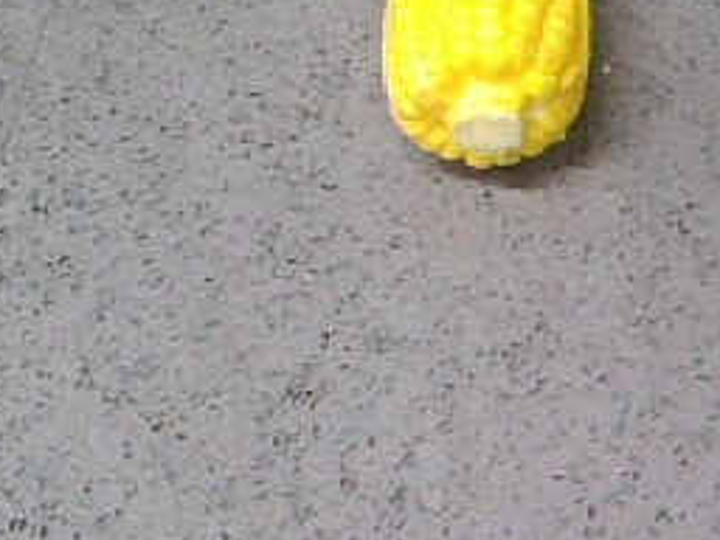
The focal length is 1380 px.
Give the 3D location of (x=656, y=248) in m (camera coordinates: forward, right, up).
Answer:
(0.328, 0.071, 0.005)

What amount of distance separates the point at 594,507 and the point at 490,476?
24 mm

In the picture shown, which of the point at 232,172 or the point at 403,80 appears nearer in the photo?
the point at 403,80

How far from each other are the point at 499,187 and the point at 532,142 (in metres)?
0.019

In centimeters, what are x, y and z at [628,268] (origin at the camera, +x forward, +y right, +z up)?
(32.5, 6.4, 0.0)

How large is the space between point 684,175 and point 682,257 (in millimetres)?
26

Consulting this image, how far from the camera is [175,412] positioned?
1.041ft

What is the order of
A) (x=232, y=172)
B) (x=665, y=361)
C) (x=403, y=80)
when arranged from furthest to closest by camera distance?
(x=232, y=172) → (x=403, y=80) → (x=665, y=361)

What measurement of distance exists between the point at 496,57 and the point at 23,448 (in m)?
0.136

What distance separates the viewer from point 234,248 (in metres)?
0.344

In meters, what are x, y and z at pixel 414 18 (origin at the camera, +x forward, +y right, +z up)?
(0.330, 0.013, 0.059)

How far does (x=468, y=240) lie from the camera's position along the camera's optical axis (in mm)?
336

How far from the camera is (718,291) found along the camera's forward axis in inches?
12.49

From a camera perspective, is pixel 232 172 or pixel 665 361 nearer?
pixel 665 361

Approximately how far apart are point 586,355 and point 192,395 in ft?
0.292

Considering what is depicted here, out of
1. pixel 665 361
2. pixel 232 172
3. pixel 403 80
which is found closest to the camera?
pixel 665 361

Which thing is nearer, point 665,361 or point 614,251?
point 665,361

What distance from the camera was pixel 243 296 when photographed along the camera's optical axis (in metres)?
0.335

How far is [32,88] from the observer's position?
38.3 centimetres

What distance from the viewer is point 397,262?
335mm

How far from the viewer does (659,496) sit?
28.8 cm

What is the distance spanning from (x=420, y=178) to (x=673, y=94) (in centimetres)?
7.1

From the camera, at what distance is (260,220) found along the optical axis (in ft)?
1.141
